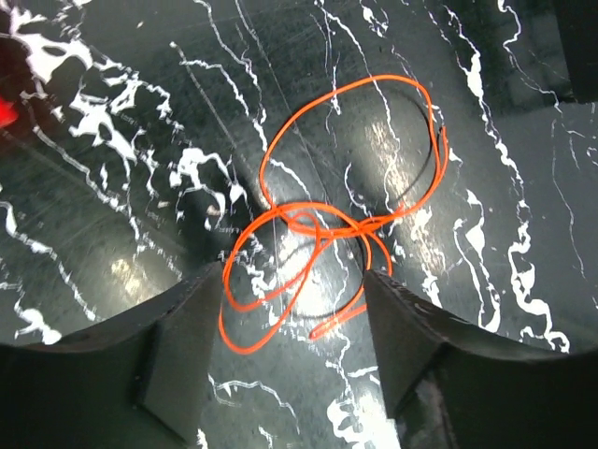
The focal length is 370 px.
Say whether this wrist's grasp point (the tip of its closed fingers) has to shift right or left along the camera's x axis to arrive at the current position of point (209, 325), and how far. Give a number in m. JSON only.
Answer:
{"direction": "left", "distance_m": 0.030}

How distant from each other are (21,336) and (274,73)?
19.8cm

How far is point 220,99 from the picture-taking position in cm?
20.0

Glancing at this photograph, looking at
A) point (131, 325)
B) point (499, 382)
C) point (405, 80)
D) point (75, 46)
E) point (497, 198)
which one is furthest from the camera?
point (497, 198)

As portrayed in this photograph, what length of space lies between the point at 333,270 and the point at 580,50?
0.669 feet

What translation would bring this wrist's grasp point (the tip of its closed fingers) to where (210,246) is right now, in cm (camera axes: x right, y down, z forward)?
(-5.0, -0.9, 6.2)

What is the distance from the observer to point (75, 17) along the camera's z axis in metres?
0.177

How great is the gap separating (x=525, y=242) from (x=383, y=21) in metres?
0.189

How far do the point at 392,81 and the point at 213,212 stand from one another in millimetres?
136

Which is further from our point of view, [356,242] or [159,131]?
[356,242]

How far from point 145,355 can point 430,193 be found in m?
0.210

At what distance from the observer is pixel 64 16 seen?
0.175 m

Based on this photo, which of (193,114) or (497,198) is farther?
(497,198)

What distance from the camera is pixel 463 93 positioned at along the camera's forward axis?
240 mm

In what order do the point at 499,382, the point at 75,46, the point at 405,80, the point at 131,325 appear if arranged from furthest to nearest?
the point at 405,80, the point at 75,46, the point at 131,325, the point at 499,382

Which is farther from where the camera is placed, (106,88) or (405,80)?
(405,80)

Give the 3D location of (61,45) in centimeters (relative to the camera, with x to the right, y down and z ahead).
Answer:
(-11.7, -9.0, 17.7)

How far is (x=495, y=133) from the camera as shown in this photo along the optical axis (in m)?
0.251

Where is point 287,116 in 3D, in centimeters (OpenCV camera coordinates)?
(-0.8, -6.5, 21.2)

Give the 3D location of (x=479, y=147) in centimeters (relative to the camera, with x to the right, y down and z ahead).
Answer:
(12.4, -5.5, 24.9)

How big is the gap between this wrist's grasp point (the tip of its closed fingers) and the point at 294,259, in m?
0.077

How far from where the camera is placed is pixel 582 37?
21.8 centimetres

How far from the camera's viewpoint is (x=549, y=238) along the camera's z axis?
279mm

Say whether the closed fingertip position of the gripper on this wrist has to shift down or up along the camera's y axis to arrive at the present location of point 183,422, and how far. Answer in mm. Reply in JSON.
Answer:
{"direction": "down", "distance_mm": 36}

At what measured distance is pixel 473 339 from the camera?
0.251ft

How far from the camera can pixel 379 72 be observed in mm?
222

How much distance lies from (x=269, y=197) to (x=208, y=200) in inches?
1.37
